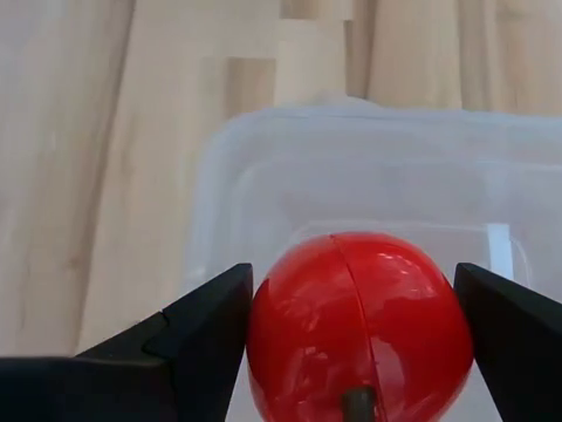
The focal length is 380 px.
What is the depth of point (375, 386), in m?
0.080
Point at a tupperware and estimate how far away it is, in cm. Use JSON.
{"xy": [445, 123], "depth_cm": 22.1}
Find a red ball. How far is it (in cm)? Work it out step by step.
Pixel: (356, 322)
Endpoints: (249, 327), (467, 327)
Size in pixels = 467 - 249 = 218 px
Physical size ≈ 5.1 cm
Depth = focal length · physical size / size in pixels = 380 · 5.1 / 218 = 8.9 cm
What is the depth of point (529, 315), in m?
0.075
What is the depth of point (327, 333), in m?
0.081
